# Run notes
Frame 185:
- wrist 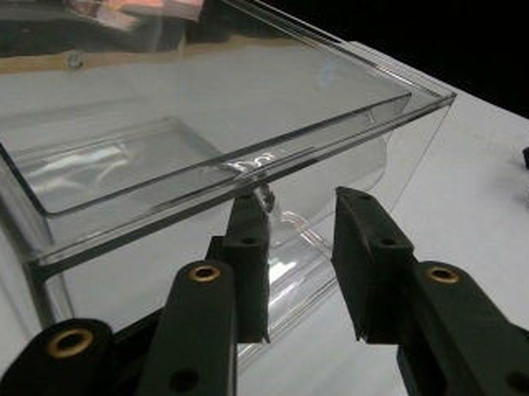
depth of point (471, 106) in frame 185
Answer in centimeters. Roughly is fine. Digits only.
50

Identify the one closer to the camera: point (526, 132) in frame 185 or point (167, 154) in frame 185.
point (167, 154) in frame 185

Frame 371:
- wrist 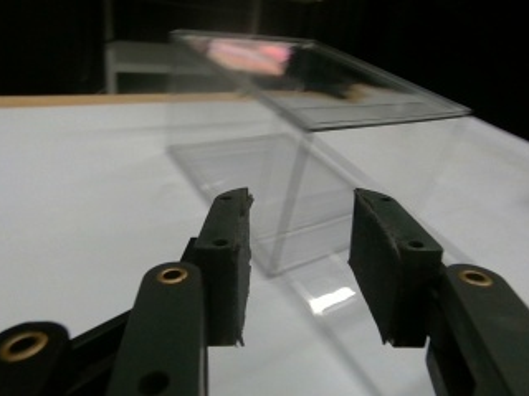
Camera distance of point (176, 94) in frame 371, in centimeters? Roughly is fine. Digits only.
32

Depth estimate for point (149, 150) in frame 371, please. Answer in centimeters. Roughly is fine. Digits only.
35

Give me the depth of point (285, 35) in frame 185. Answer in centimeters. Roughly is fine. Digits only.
19

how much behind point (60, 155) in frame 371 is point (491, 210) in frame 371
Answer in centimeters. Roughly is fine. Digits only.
7

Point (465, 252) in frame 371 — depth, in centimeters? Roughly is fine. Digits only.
31

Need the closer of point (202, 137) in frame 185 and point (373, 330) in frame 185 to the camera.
point (373, 330) in frame 185

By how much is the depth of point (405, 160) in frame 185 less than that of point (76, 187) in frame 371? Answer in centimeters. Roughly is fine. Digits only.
12

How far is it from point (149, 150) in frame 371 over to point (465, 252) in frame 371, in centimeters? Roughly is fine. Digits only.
30

